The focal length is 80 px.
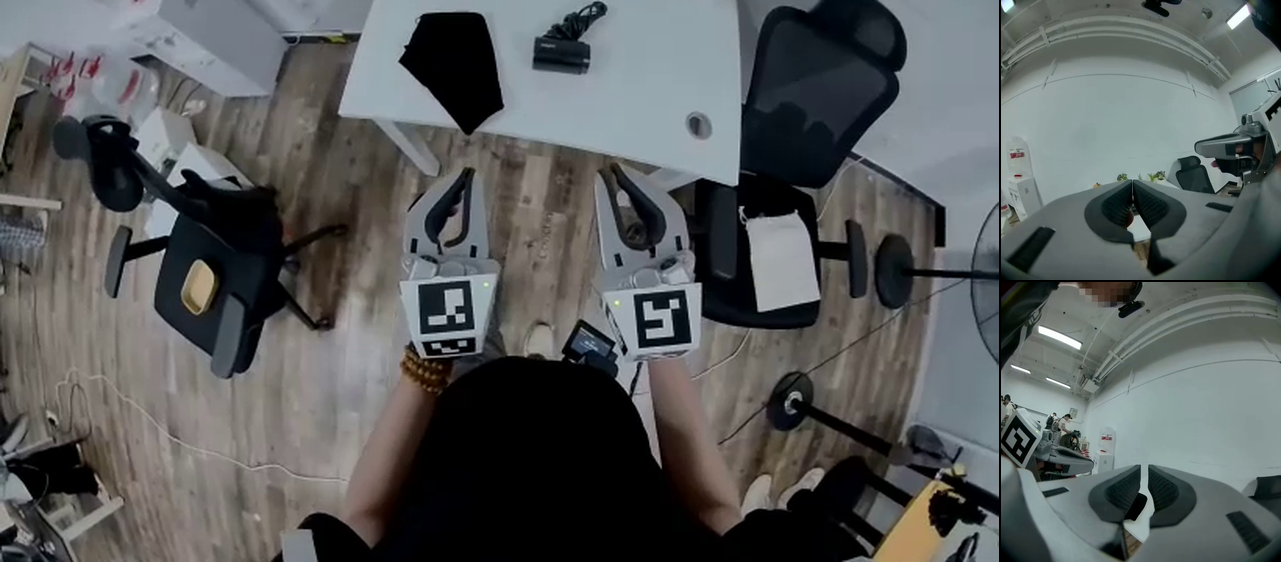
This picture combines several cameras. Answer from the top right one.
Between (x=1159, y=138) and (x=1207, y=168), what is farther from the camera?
(x=1207, y=168)

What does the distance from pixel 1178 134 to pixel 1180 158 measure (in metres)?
0.333

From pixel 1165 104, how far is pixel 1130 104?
48.6 cm

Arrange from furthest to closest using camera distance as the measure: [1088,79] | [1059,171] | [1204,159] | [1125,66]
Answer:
[1204,159] → [1125,66] → [1088,79] → [1059,171]

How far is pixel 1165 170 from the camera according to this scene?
0.990m

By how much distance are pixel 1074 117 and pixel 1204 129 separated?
195.9cm

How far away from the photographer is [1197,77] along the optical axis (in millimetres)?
1490

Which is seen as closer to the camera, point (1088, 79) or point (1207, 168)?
point (1088, 79)

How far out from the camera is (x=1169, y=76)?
47.39 inches

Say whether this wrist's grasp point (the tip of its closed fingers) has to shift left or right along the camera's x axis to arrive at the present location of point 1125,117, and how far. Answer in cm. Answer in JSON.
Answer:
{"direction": "left", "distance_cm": 17.3}

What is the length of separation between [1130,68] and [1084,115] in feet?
3.211

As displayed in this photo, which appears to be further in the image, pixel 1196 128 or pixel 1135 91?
pixel 1196 128

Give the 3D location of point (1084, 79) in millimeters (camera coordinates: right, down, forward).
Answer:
(-748, -817, 810)

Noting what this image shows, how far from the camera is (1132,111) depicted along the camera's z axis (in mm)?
946

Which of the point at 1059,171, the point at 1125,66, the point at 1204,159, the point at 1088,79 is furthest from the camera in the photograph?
the point at 1204,159

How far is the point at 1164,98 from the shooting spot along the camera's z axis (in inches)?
43.35

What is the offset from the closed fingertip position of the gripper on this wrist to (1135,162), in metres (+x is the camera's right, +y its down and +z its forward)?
(-0.052, 0.199, 0.785)

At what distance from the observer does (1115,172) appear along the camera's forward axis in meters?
0.822

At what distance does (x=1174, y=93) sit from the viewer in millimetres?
1170

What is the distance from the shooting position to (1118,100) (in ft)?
2.993

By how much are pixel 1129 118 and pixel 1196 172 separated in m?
1.045

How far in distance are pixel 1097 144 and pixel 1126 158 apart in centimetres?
35.1

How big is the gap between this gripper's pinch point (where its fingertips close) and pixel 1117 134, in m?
0.810

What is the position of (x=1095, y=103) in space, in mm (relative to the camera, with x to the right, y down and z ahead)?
(-528, -438, 834)

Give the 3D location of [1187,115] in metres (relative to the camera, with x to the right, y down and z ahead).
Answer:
(0.722, -0.374, 1.189)

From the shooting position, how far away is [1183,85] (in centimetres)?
127.6

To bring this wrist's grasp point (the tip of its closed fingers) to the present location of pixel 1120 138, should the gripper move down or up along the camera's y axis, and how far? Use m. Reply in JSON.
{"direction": "up", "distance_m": 0.074}
